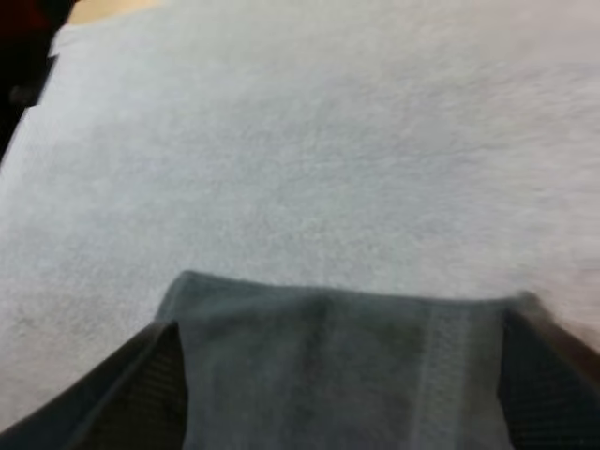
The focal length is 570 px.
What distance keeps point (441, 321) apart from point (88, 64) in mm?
487

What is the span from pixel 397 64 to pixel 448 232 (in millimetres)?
138

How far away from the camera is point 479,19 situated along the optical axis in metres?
0.389

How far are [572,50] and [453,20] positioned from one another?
8.7cm

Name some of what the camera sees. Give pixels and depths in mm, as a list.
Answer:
- folded towel (348, 365): 341 mm

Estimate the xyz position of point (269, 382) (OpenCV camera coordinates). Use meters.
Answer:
(-0.024, 0.096, 0.369)

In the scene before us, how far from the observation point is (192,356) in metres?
0.407

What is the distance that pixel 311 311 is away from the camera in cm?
37.3

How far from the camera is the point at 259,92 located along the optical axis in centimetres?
47.2

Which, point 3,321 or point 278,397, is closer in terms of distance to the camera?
point 278,397

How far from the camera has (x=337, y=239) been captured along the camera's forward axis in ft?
1.262

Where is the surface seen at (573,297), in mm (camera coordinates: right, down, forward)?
(139, 33, 301)

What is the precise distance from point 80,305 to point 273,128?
22.3 centimetres

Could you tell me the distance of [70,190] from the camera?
1.821ft

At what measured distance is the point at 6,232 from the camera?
584 mm

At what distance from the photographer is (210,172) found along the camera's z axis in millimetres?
467

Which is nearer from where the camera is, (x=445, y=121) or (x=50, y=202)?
(x=445, y=121)
